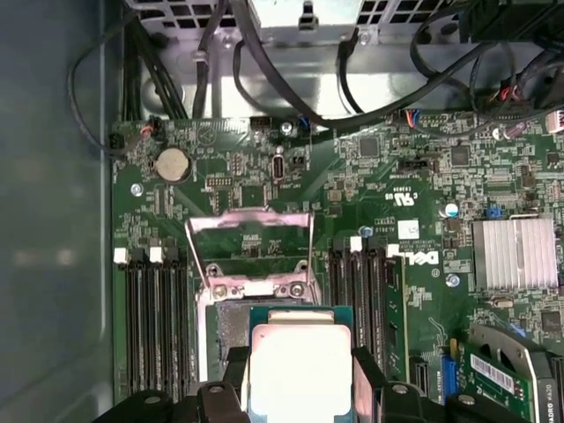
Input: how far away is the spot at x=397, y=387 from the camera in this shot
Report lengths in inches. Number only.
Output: 4.2
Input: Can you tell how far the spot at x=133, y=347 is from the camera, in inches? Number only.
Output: 8.3
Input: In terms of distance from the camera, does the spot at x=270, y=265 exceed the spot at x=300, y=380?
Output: yes
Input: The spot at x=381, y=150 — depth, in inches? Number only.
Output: 8.7
